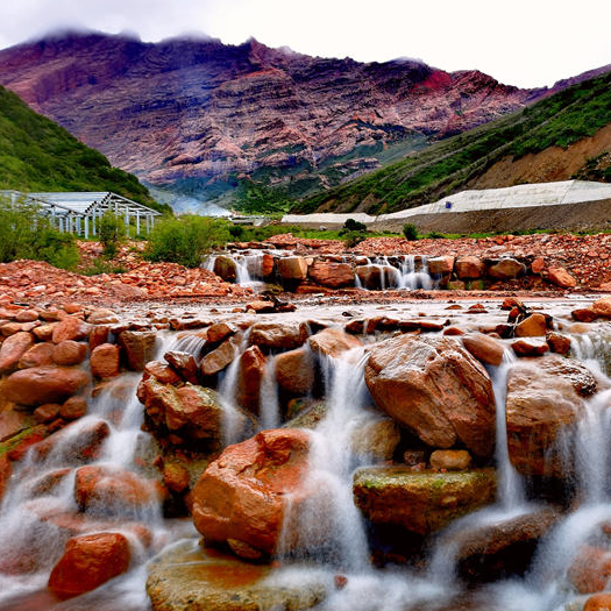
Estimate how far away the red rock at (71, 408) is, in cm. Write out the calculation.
Edges: (59, 408), (87, 408)
Real size ≈ 34.8 cm
Size in pixels = 87 - 59 = 28 px
Focal length ≈ 490 px
Depth = focal length · real size / size in pixels = 490 · 34.8 / 28 = 609.0 cm
